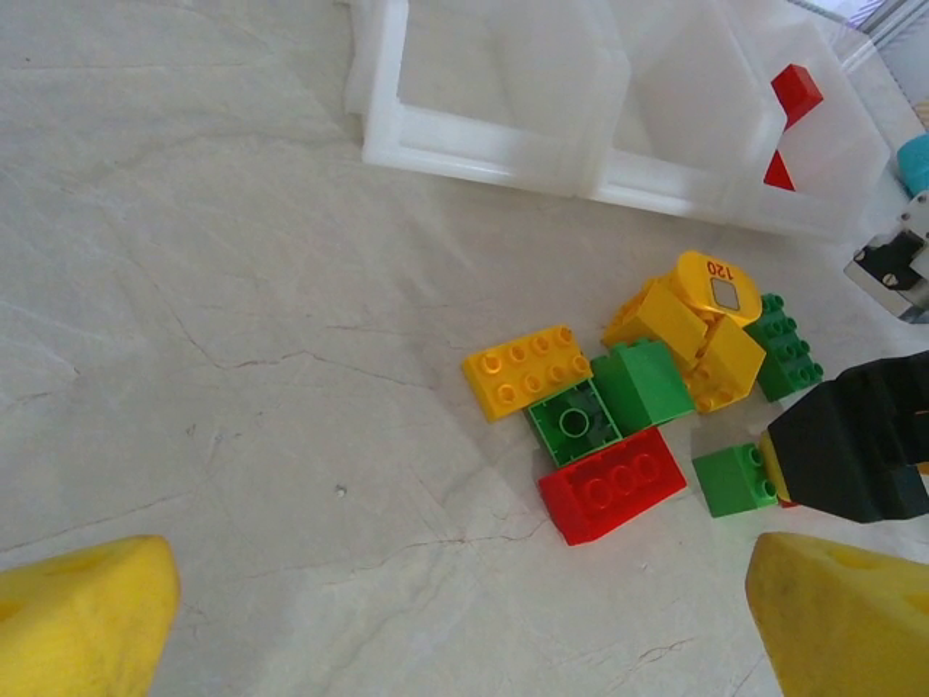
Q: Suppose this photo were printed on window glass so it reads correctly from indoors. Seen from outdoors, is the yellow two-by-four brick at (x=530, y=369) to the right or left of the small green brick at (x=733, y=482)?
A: Right.
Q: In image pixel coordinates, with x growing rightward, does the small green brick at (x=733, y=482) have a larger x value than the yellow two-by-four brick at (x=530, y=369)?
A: Yes.
